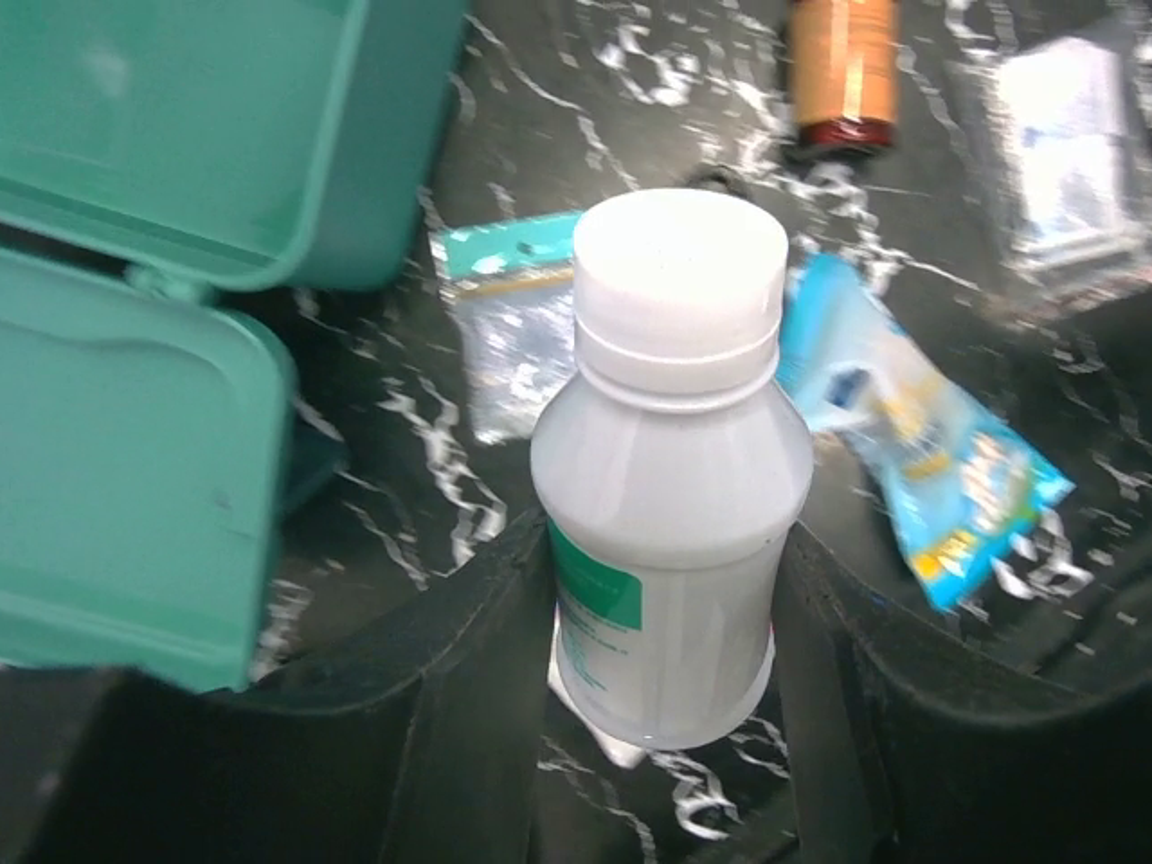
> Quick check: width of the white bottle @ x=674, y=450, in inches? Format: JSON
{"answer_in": 1.6}
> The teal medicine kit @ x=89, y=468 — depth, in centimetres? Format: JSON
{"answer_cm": 28.8}
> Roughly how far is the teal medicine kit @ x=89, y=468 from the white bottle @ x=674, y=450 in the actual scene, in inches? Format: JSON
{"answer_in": 11.3}
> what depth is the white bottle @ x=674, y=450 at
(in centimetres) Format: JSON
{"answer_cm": 10.3}
